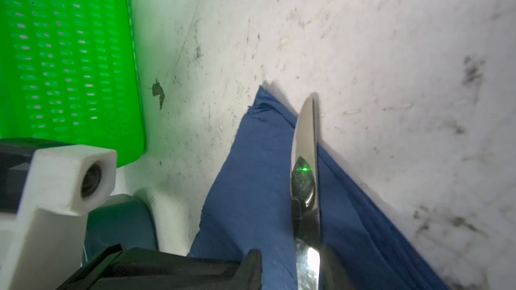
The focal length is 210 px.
5 cm forward along the gripper axis — would that still leave it short of the green plastic basket at (x=69, y=92)? Return a boolean.
Answer:
true
Sideways and up-down adjustment to point the claw at the green plastic basket at (x=69, y=92)? (in cm)
Answer:
19.3 cm left / 4.2 cm up
For a student exercise: find the displacement, in the gripper frame, from the fingertips to the knife at (x=304, y=167). (in cm)
Answer:
0.9 cm right / 3.5 cm up / 1.8 cm forward
